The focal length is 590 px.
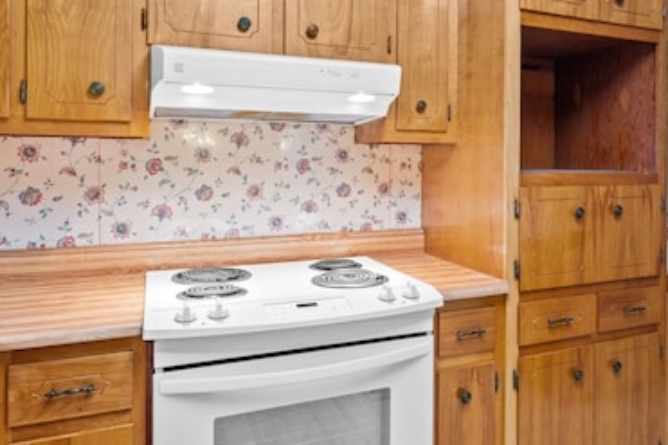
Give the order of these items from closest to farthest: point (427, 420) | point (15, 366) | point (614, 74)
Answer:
1. point (15, 366)
2. point (427, 420)
3. point (614, 74)

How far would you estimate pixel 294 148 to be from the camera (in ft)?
7.58

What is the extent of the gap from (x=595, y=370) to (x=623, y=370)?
0.14 m

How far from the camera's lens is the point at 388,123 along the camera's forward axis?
209 cm

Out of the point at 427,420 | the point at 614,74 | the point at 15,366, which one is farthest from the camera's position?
the point at 614,74

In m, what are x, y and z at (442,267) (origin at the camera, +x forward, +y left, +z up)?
(2.20, -0.41, -0.16)

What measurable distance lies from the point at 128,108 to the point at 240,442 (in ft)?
3.30

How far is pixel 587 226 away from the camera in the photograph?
2018 millimetres

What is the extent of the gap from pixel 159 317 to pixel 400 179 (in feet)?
3.97

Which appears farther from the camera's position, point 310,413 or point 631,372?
point 631,372

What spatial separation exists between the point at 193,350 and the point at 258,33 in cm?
99

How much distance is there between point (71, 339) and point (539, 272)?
1.39 m

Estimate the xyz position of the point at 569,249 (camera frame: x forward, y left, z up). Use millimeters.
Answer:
(2002, -823, -94)

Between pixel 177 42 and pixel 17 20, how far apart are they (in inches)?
16.5

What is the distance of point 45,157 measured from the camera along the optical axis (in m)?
2.04

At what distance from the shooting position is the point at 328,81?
6.03 feet

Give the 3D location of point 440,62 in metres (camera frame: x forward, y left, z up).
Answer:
(2.13, -0.40, 0.60)

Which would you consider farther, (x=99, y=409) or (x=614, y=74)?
(x=614, y=74)

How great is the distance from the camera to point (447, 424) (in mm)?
1932

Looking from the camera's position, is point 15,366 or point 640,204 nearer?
point 15,366

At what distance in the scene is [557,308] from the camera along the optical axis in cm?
202

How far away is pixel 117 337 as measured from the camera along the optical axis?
1572 mm

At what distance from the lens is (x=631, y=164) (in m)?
2.20
